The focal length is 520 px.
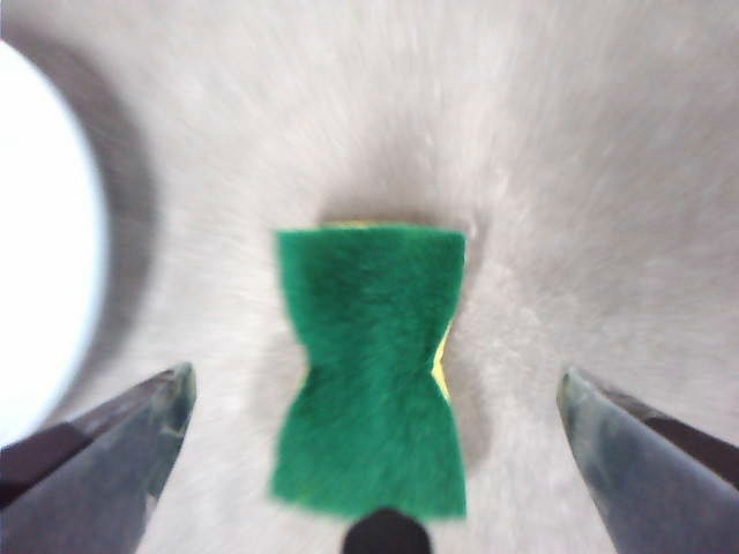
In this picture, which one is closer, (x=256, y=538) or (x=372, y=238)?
(x=372, y=238)

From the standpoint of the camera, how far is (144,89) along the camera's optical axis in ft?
0.736

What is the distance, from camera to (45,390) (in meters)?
0.206

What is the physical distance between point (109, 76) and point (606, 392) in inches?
9.04

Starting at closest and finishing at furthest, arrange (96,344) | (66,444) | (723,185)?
(66,444) → (723,185) → (96,344)

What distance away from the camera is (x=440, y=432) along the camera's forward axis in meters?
0.172

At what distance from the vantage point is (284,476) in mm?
178

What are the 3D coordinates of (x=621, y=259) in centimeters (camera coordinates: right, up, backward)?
(9.3, 0.6, -20.1)

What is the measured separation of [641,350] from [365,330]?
0.352 feet

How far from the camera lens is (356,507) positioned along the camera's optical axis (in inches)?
6.76

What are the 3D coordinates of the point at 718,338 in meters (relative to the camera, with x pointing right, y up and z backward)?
(0.127, -0.024, -0.196)

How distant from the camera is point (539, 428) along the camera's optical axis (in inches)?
7.86

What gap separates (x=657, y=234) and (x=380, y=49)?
0.132 m

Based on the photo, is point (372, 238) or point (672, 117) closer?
point (372, 238)

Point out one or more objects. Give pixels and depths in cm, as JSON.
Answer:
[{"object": "plate", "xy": [39, 241], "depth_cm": 21.9}, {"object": "cloth", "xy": [371, 371], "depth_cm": 17.3}]

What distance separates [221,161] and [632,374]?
0.184 metres

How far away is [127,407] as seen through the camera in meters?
0.101

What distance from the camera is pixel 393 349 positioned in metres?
0.171
